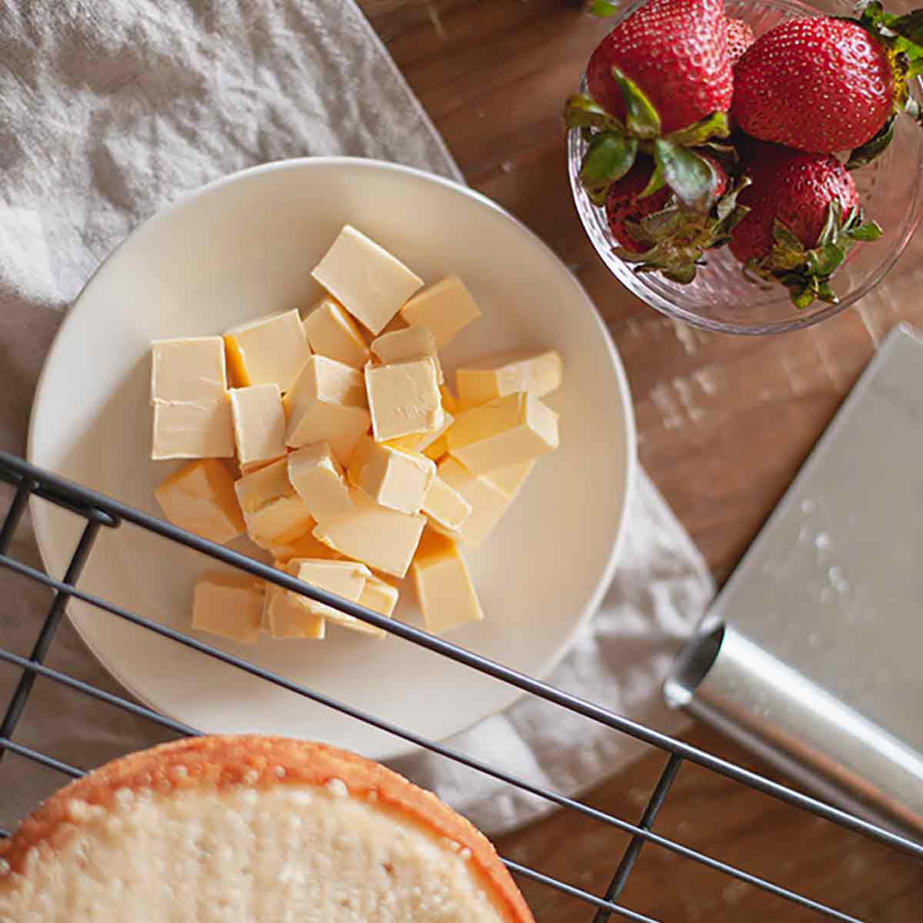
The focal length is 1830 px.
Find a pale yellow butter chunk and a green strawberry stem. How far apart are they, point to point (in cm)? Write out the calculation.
Pale yellow butter chunk: at (373, 535), depth ≈ 46.0 cm
Green strawberry stem: at (812, 260), depth ≈ 43.5 cm
Difference in the image plane ≈ 12.5 cm
Depth difference = 46.0 − 43.5 = 2.5 cm
Total distance = √(difference in the image plane² + depth difference²) = √(12.5² + 2.5²) = 12.7 cm
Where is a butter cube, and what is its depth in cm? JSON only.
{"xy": [365, 278], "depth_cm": 46.7}
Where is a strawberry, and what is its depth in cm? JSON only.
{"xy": [798, 221], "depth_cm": 43.3}
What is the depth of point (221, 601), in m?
0.469
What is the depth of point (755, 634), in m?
0.515
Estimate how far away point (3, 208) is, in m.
0.467
